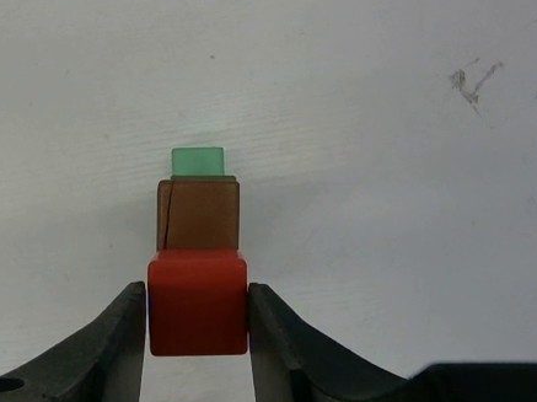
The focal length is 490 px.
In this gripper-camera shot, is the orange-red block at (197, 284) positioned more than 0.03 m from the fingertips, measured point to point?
no
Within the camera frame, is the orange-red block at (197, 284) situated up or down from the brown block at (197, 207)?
down
